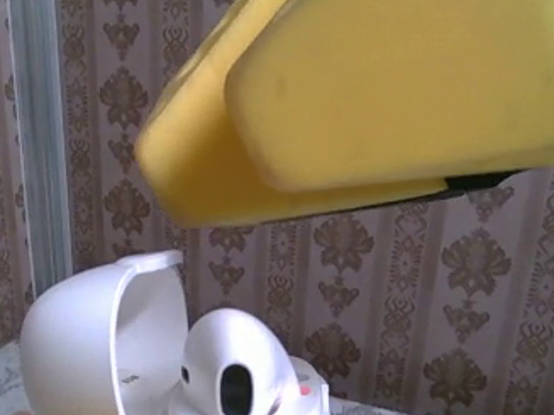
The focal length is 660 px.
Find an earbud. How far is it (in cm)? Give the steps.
Pixel: (238, 365)
Edges: (186, 399), (277, 339)
Size in the image = sqrt((277 - 186)^2 + (399 - 339)^2) = 109 px
Physical size ≈ 1.2 cm
Depth = focal length * physical size / size in the image = 660 * 1.2 / 109 = 7.3 cm
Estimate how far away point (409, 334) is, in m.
0.74
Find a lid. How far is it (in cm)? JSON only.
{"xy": [105, 331], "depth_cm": 7.0}
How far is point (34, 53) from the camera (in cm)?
79.5
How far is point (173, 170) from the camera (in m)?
0.10
